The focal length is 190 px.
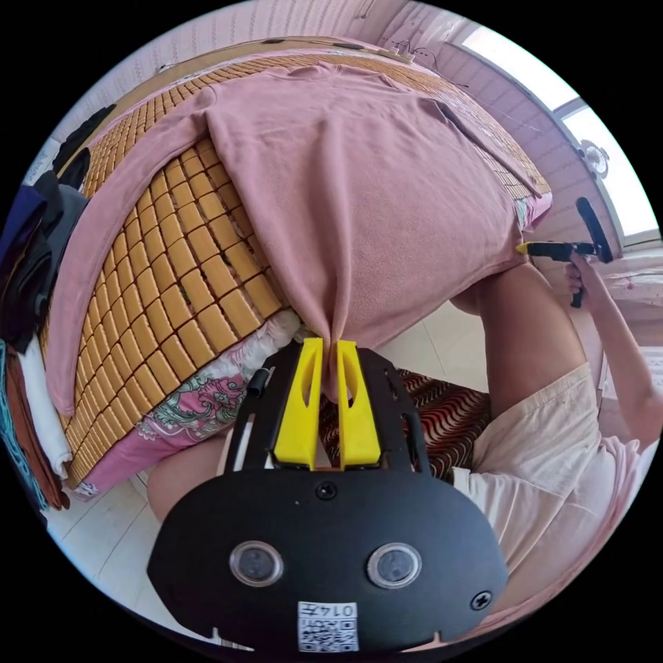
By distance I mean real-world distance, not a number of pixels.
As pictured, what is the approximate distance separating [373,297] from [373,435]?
0.151 metres

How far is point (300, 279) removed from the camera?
0.168 meters

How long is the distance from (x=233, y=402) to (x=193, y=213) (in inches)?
8.24

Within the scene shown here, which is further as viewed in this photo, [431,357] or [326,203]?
[431,357]

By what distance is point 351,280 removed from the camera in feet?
0.606

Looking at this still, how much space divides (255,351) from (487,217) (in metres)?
0.390

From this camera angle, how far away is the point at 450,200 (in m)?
0.208

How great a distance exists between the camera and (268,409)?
74 mm

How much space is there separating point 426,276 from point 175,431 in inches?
13.71

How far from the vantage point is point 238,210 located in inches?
6.40

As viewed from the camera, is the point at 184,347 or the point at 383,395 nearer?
the point at 383,395

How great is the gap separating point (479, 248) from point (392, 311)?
19.3 centimetres

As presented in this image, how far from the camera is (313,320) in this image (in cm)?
16.5

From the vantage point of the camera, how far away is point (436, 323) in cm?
107.0

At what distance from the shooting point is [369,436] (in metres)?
0.067

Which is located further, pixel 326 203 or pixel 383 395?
pixel 326 203

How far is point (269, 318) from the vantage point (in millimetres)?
172

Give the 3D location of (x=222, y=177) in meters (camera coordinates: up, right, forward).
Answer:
(0.184, -0.131, 0.156)

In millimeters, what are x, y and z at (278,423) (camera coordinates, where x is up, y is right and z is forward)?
(-34, -22, 69)

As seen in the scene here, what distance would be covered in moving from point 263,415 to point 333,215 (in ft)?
0.588

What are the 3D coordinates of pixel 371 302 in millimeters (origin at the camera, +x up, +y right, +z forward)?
(36, 36, 195)

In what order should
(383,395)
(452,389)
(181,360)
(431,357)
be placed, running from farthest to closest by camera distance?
(431,357) > (452,389) > (181,360) > (383,395)

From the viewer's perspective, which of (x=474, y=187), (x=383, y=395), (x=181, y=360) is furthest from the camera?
(x=474, y=187)
